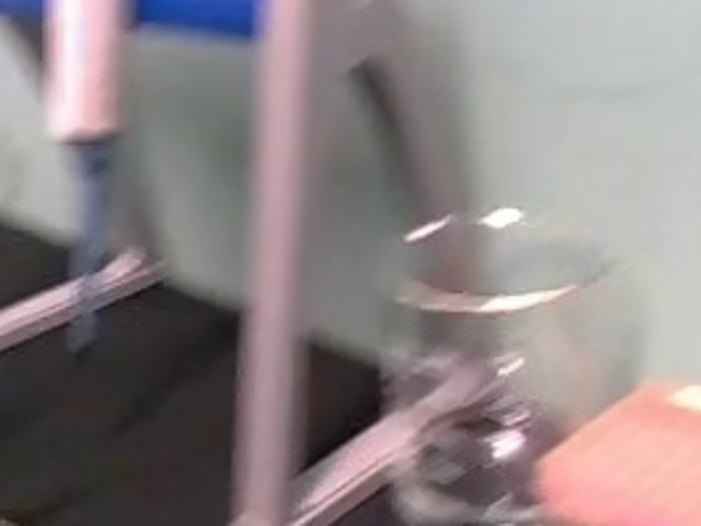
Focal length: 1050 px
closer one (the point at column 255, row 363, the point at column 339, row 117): point at column 255, row 363
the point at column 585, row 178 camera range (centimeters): 45
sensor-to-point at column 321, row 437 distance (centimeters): 51
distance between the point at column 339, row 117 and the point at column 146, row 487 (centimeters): 21
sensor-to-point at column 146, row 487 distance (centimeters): 48
